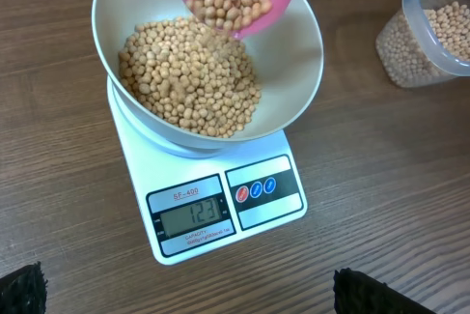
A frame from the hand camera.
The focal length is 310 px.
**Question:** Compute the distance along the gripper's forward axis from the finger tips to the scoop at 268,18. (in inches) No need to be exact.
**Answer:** I'd say 5 inches.

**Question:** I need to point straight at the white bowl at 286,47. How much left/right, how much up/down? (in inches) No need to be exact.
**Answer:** 3 inches to the right and 2 inches up, roughly.

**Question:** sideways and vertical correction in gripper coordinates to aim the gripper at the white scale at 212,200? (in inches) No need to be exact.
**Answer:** The in-plane displacement from the gripper axis to the white scale at 212,200 amounts to 1 inch to the right and 3 inches down.

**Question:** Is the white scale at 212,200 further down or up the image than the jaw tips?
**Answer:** The white scale at 212,200 is further up in the image.

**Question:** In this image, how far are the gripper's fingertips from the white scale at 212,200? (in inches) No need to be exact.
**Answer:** I'd put it at 7 inches.

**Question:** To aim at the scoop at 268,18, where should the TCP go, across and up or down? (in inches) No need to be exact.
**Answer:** I'd say 2 inches to the right and 3 inches up.

